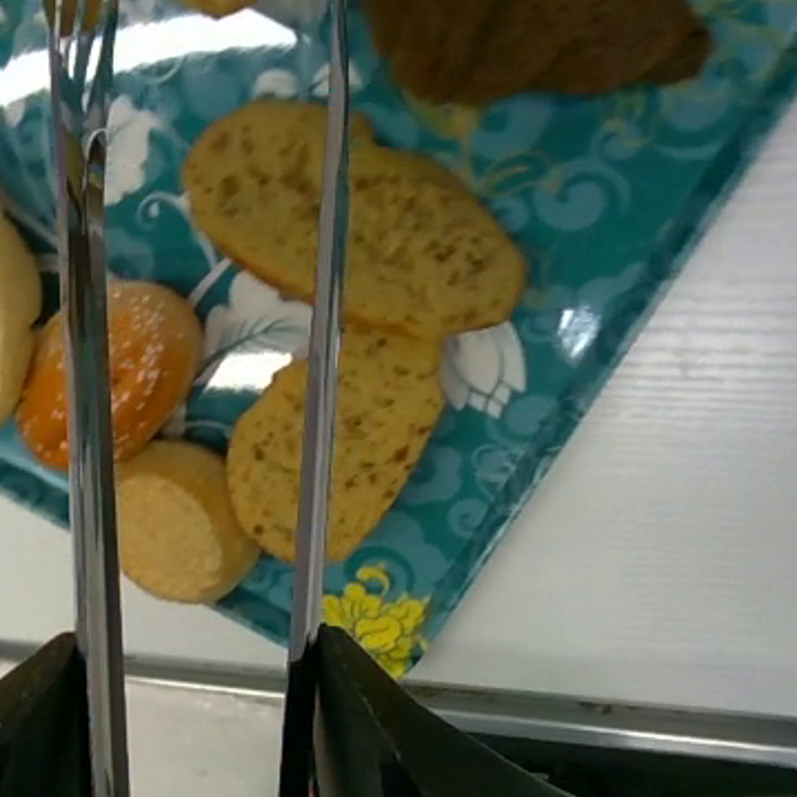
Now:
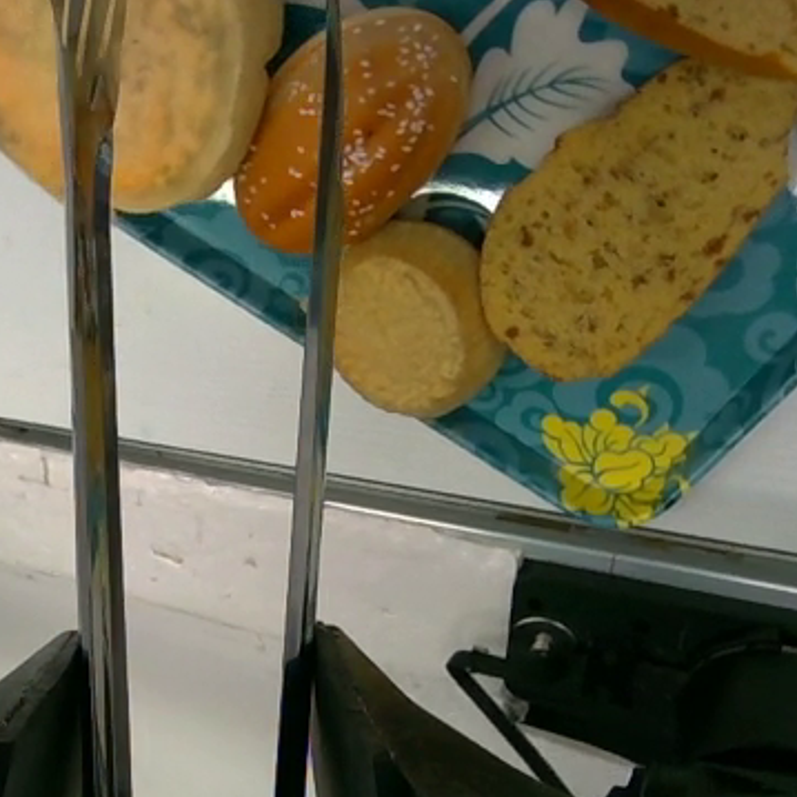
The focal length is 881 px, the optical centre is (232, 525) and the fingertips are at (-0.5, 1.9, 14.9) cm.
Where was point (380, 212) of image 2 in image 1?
[137, 438]
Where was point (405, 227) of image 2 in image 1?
[162, 447]
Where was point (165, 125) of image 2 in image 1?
out of view
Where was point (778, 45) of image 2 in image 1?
[403, 316]
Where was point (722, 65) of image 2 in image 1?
[374, 326]
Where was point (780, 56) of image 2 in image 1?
[405, 324]
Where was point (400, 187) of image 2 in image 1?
[150, 418]
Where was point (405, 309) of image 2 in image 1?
[168, 516]
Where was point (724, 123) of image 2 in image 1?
[390, 363]
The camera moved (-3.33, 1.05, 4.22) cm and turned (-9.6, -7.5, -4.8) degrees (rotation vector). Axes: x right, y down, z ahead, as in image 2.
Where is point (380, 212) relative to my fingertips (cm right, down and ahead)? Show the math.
Match in image 1: (137, 438)
Lens distortion: small
Without the rotation = (137, 438) rotated by (9.6, 7.5, 4.8) degrees = (266, 283)
Shift in x = 266 - 380 = -114 px
Pixels from centre = 266 - 232 = 34 px
Depth = (focal length * move right - pixels from centre * move ahead) / shift = (881 * (-3.33) - 34 * 4.22) / (-114) = (-2933.73 - 143.48) / (-114) = -3077.21 / (-114) = 27.0 cm
Right of the camera = (x - centre x) * depth / focal length = (380 - 232) * 27.0 / 881 = 4.5 cm
Down from the camera = (y - centre y) * depth / focal length = (212 - 525) * 27.0 / 881 = -9.6 cm
Offset = (right, down, depth) - fingertips = (4.5, -9.6, 27.0) - (-0.5, 1.9, 14.9) = (5.0, -11.5, 12.1) cm
Would the fingertips close on that exact spot? no
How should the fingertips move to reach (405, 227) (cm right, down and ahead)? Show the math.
Match in image 1: (162, 447)
Lens distortion: small
Without the rotation = (162, 447) rotated by (9.6, 7.5, 4.8) degrees = (291, 294)
Shift in x = 291 - 405 = -114 px
Pixels from centre = 291 - 232 = 59 px
Depth = (focal length * move right - pixels from centre * move ahead) / shift = (881 * (-3.33) - 59 * 4.22) / (-114) = (-2933.73 - 248.98) / (-114) = -3182.71 / (-114) = 27.9 cm
Right of the camera = (x - centre x) * depth / focal length = (405 - 232) * 27.9 / 881 = 5.5 cm
Down from the camera = (y - centre y) * depth / focal length = (227 - 525) * 27.9 / 881 = -9.4 cm
Offset = (right, down, depth) - fingertips = (5.5, -9.4, 27.9) - (-0.5, 1.9, 14.9) = (6.0, -11.3, 13.0) cm
Would the fingertips close on that exact spot? no
